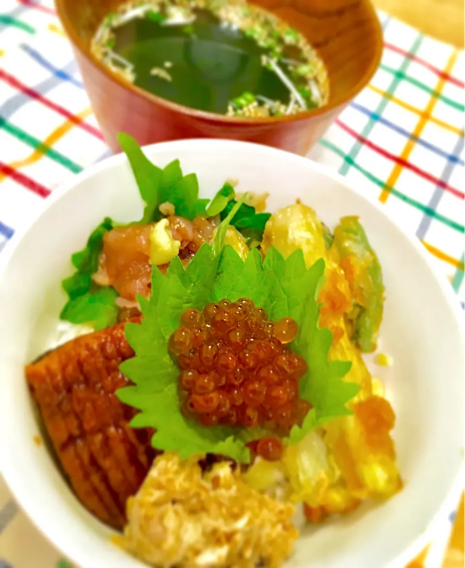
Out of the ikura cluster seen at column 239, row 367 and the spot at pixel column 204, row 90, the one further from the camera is the spot at pixel column 204, row 90.
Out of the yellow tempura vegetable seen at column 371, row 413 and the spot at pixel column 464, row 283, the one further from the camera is the spot at pixel column 464, row 283.
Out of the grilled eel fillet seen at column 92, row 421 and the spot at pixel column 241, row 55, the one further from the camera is the spot at pixel column 241, row 55.
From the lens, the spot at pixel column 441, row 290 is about 25 centimeters away.
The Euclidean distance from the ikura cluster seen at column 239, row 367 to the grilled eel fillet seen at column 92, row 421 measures 5 centimeters.
